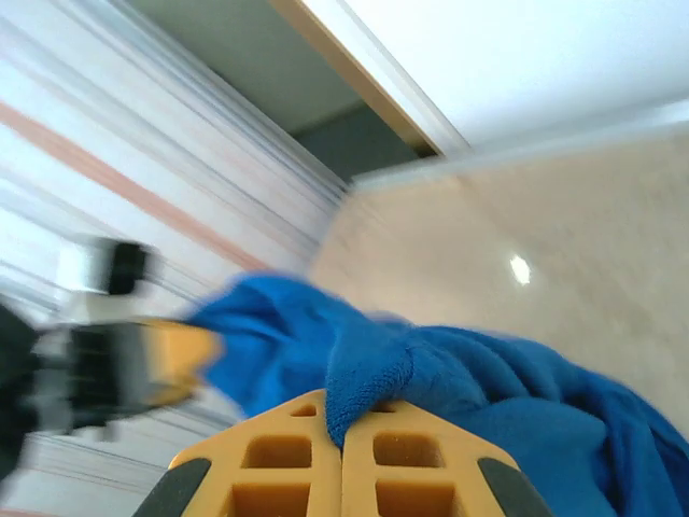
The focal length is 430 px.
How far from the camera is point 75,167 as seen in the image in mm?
685

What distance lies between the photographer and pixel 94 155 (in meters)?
0.699

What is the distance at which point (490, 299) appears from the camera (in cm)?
51.1

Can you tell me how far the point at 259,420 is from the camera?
75 millimetres

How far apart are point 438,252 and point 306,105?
3.052 meters

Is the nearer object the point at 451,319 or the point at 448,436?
the point at 448,436

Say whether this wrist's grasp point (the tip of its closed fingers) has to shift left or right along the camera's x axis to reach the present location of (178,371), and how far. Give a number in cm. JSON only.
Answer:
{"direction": "left", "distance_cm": 10.1}

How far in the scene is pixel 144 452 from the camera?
743mm

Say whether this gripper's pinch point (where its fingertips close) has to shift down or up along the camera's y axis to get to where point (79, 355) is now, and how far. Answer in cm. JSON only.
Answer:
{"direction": "down", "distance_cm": 3.0}

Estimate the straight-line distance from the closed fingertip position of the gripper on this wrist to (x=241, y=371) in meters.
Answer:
0.178

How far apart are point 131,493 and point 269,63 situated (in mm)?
2941

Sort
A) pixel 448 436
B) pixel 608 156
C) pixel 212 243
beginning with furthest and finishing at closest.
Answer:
pixel 212 243
pixel 608 156
pixel 448 436

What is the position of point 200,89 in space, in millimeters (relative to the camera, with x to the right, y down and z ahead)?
(-264, -310, 789)

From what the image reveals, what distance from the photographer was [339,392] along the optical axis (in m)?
0.076

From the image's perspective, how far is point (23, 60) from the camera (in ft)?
2.104

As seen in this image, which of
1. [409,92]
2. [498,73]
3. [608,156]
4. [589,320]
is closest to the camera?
[589,320]

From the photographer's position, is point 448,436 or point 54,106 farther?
point 54,106

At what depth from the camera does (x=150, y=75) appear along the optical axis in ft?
2.447

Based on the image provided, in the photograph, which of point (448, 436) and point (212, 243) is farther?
point (212, 243)

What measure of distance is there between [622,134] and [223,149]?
0.655 m

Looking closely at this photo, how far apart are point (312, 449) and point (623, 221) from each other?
48.3cm

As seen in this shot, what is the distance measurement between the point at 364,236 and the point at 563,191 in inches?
14.06

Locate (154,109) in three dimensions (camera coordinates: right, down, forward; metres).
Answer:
(-0.334, -0.261, 0.751)

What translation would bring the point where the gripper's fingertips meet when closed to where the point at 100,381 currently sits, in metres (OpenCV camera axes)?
(-0.160, 0.049, 0.183)

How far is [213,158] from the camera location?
816mm

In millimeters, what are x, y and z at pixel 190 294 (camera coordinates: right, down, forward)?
(-285, 72, 793)

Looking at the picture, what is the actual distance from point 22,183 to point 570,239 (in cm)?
77.1
